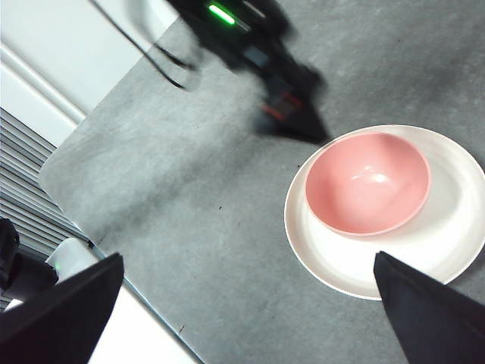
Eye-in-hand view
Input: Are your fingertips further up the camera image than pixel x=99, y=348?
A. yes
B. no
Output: A. yes
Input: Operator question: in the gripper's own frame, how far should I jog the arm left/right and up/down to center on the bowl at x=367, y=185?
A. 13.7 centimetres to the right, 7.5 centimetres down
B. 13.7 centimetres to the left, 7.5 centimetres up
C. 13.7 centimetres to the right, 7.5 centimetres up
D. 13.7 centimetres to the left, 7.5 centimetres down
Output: A. 13.7 centimetres to the right, 7.5 centimetres down
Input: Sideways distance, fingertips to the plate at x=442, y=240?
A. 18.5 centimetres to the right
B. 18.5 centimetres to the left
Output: A. 18.5 centimetres to the right
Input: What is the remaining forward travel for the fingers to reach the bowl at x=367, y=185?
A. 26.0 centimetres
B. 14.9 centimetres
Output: A. 26.0 centimetres
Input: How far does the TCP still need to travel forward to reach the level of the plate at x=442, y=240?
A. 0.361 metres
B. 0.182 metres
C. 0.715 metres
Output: B. 0.182 metres
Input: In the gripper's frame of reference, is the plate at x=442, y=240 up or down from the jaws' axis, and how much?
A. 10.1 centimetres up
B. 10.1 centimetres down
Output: B. 10.1 centimetres down
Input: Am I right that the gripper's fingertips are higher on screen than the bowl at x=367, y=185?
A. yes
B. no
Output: B. no
